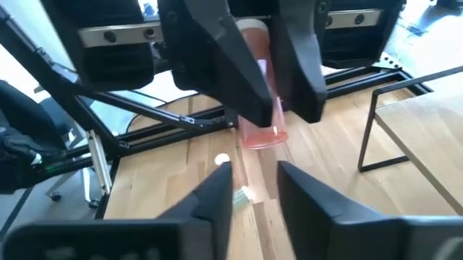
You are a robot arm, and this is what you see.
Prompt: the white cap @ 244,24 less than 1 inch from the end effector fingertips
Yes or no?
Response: no

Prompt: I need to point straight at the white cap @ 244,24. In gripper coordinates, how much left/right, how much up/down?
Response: 0.3 inches left / 2.5 inches up

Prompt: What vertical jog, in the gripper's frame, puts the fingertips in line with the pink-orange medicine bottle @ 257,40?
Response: 2.2 inches up

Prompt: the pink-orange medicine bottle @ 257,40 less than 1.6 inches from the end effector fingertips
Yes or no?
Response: no

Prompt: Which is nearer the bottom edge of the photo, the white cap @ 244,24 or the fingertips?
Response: the fingertips

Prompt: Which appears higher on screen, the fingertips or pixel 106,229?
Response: the fingertips

